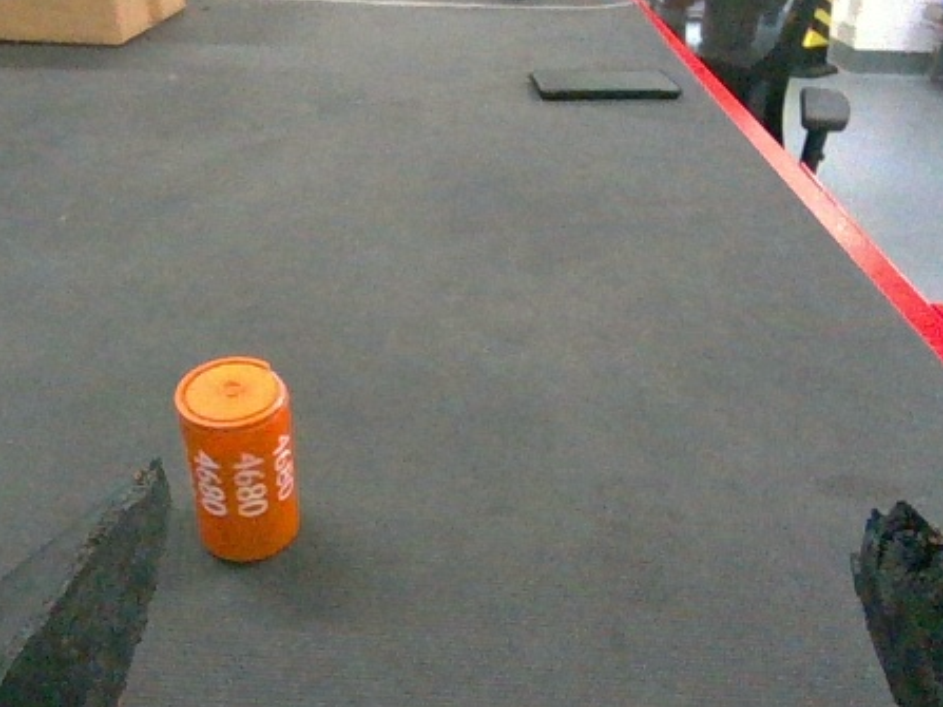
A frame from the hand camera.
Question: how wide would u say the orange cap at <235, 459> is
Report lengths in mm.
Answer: roughly 41 millimeters

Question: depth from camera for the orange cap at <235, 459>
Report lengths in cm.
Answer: Around 34.1 centimeters.

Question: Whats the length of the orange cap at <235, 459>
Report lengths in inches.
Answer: Somewhere around 3.6 inches.

